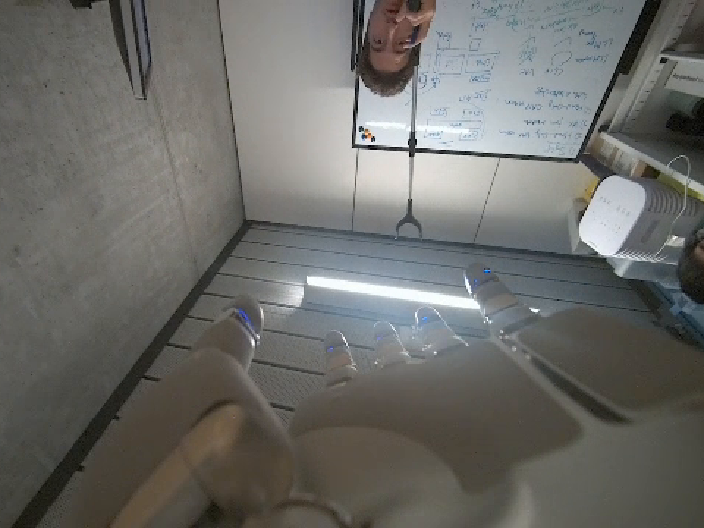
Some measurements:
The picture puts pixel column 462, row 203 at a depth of 8.0ft.
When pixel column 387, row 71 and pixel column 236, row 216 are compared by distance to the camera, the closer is pixel column 387, row 71.
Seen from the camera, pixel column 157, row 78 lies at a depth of 4.8ft.
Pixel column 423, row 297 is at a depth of 6.2ft.
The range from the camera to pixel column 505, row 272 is 7.7ft.
